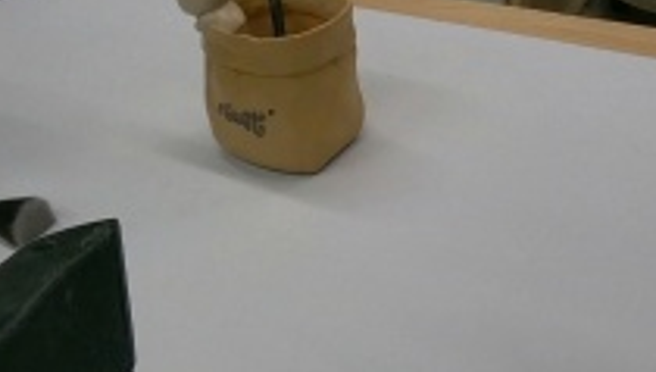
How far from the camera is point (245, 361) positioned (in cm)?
25.8

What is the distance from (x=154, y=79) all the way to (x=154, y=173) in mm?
119

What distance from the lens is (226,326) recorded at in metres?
0.274

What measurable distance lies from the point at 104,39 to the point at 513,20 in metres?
0.322

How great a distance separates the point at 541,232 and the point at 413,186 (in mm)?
69

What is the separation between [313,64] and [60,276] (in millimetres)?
260

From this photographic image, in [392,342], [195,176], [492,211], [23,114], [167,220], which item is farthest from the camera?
[23,114]

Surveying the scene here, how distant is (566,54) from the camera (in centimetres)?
43.7

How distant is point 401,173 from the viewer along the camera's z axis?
34.8cm

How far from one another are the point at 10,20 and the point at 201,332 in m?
0.439

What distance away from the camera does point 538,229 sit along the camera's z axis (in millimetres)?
298

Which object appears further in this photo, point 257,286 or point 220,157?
point 220,157

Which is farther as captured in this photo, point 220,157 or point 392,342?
point 220,157

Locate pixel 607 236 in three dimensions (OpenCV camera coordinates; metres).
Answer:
(0.123, 0.022, 0.289)

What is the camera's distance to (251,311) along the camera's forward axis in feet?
0.917

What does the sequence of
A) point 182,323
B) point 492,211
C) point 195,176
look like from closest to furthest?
point 182,323 < point 492,211 < point 195,176

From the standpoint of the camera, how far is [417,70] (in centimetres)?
44.0

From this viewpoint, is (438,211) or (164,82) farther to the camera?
(164,82)

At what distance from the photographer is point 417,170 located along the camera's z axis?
34.8cm

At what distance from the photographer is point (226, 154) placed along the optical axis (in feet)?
1.246

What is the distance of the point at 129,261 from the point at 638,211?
23.2cm

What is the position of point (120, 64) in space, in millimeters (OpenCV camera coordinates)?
(-148, -87, 500)

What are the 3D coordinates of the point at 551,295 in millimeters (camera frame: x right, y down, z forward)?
(89, 44, 265)
